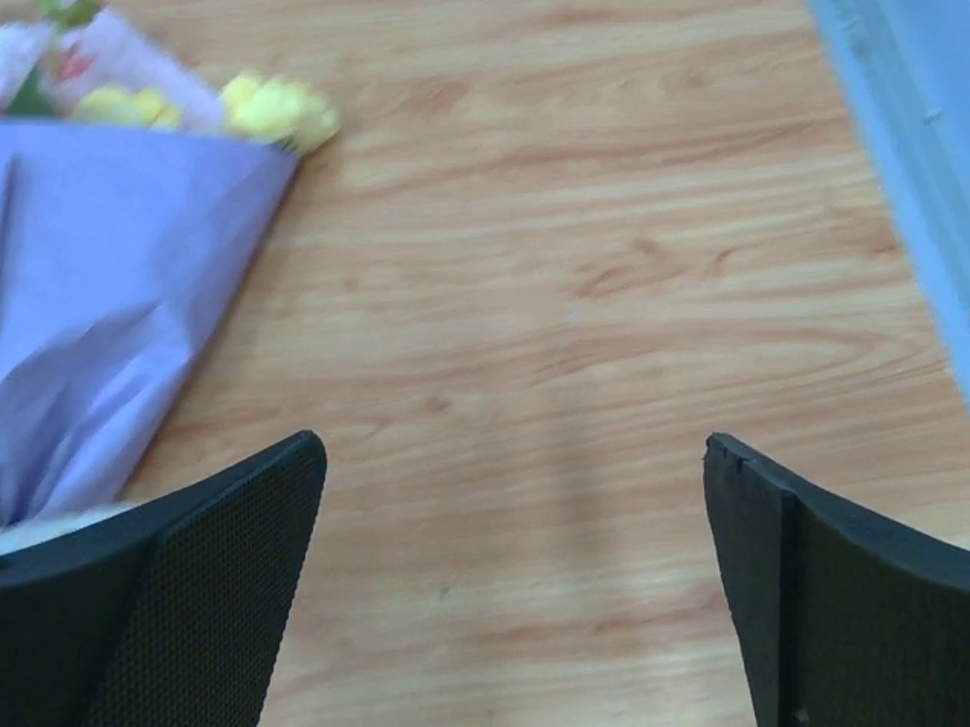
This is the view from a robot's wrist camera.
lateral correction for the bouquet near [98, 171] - left
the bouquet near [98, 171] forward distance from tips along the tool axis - 16 centimetres
